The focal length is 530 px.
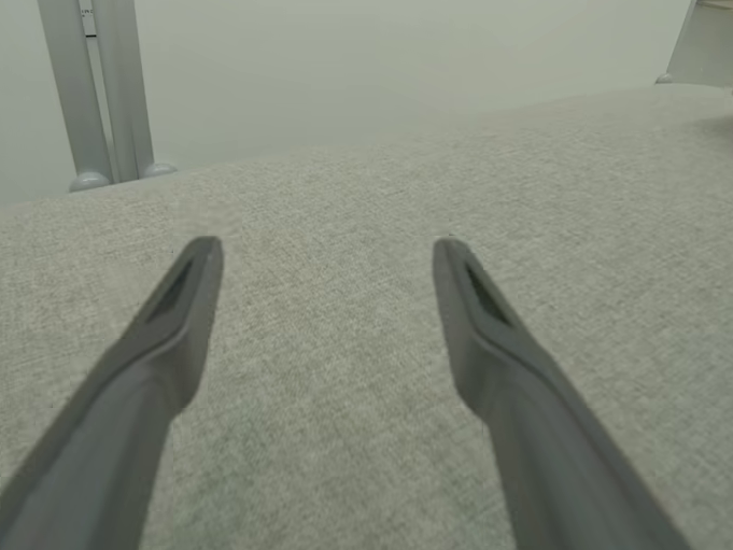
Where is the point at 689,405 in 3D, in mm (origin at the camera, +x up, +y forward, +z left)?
(-33, 145, -82)

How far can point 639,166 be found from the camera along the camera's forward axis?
28.2 cm

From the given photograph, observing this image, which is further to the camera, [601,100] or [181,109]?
[181,109]

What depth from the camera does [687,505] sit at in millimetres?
122

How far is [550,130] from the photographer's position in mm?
326

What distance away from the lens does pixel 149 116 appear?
49.2 centimetres

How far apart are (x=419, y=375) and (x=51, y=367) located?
0.10 metres

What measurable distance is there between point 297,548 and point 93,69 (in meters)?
0.48

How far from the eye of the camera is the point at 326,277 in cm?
17.5

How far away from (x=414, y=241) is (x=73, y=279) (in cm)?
12.0

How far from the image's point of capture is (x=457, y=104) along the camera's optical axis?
714mm

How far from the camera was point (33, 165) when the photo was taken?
1.510ft

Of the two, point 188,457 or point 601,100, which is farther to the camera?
point 601,100

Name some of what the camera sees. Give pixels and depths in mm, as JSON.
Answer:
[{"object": "grey post", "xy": [86, 19], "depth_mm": 420}]

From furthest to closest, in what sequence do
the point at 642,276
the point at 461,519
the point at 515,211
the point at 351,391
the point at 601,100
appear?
the point at 601,100 > the point at 515,211 > the point at 642,276 > the point at 351,391 > the point at 461,519

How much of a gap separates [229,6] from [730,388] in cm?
49.2

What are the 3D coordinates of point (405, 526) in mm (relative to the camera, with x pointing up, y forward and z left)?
(-50, 110, -7)

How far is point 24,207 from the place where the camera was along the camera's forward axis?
0.21m
